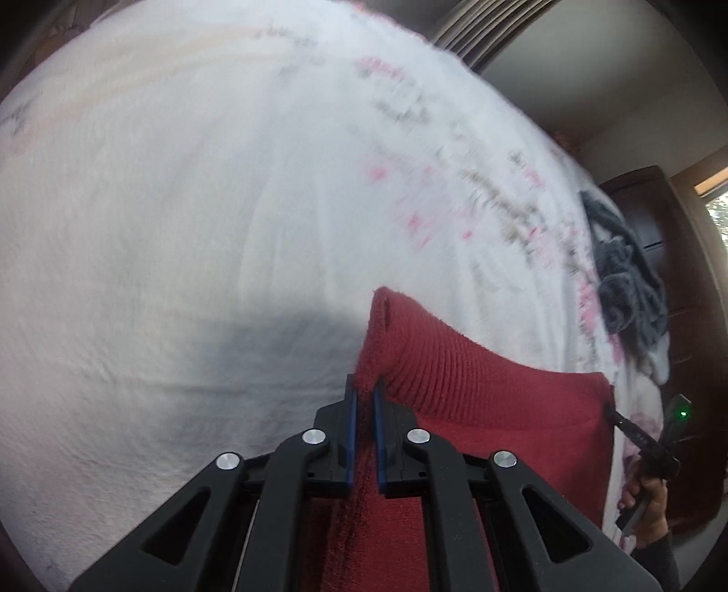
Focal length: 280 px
(1) In terms of depth, which comes first from the camera: the spot at column 351, row 312 or the spot at column 533, row 105?
Solution: spot at column 351, row 312
(2) Does the spot at column 333, row 355 lie farther from the camera than the spot at column 449, row 266?
Solution: No
(3) Camera distance of the spot at column 460, row 327, in cm? Leave out the unit.
Solution: 24
